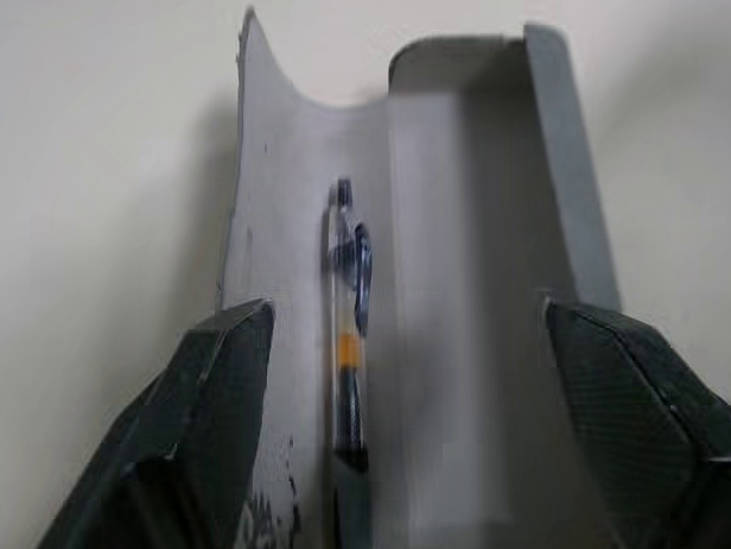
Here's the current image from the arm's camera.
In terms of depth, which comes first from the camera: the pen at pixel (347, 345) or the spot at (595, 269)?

It's the spot at (595, 269).

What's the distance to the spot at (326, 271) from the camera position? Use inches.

The camera is 6.1 in from the spot at (326, 271).

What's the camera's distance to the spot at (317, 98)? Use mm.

That's 187 mm.

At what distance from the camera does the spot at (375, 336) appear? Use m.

That's 0.148 m.

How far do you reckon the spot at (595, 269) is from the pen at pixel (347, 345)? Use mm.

Roughly 73 mm.

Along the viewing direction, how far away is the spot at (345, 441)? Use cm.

13.3 cm from the camera.

